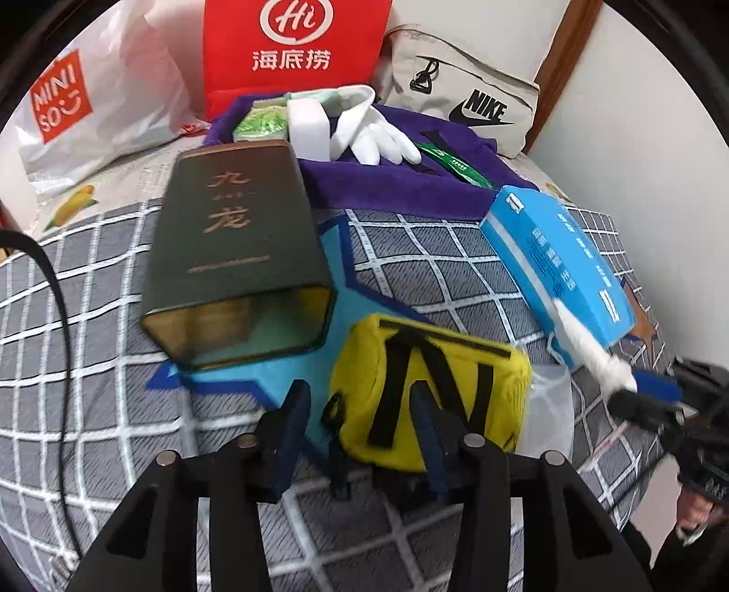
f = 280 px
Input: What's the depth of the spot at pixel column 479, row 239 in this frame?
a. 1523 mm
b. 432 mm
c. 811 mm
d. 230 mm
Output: d
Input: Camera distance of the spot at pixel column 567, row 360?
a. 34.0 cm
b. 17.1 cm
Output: b
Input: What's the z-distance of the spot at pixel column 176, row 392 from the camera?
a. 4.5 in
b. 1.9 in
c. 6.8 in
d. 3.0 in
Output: a
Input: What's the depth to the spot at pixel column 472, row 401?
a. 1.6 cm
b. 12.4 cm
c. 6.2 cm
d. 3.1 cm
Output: b
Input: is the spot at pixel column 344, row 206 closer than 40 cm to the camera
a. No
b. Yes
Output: b
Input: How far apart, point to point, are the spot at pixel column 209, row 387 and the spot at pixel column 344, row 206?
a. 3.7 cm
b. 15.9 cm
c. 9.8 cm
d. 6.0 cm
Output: b
